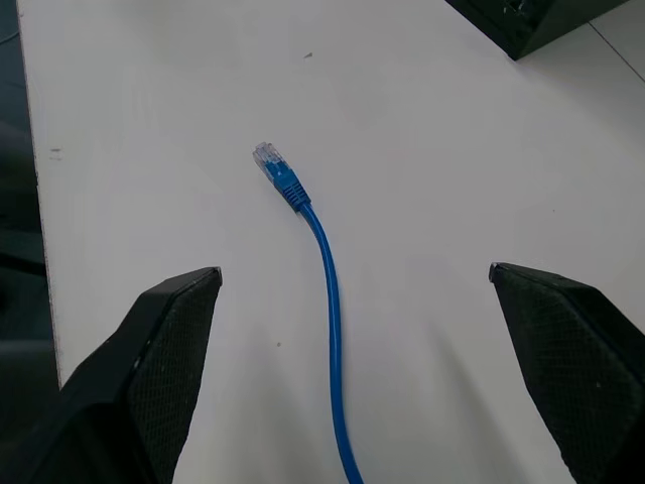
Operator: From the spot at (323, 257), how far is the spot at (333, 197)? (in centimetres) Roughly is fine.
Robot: 4 centimetres
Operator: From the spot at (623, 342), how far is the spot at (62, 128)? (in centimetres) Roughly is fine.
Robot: 25 centimetres
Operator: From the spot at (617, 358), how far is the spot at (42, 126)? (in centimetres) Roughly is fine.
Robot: 26 centimetres
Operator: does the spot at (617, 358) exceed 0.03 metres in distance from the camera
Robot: yes
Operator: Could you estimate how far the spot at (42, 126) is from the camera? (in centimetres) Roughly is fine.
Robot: 21 centimetres
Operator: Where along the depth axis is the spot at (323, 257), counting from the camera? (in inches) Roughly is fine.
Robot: 8 inches
